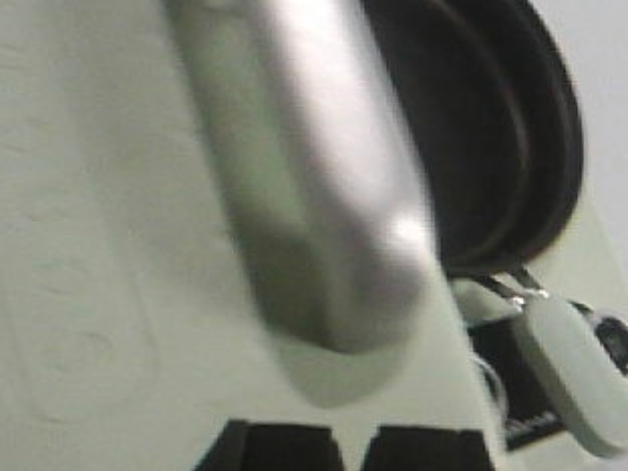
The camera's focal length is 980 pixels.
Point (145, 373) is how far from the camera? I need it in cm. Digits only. 23.6
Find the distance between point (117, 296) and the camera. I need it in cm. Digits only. 23.9
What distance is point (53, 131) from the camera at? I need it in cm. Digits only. 24.7
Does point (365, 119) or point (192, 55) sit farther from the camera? point (192, 55)
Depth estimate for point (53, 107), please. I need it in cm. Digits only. 25.0
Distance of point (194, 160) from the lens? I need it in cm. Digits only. 25.8
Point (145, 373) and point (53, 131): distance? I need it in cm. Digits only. 6.4
